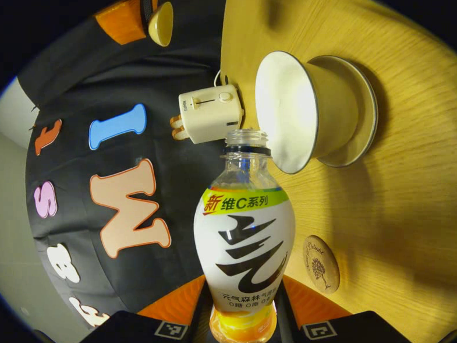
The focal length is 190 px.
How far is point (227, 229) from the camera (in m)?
0.084
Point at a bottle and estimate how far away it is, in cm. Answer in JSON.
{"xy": [244, 218], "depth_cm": 8.4}
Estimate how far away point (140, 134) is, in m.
0.619
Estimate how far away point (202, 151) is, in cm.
67.3
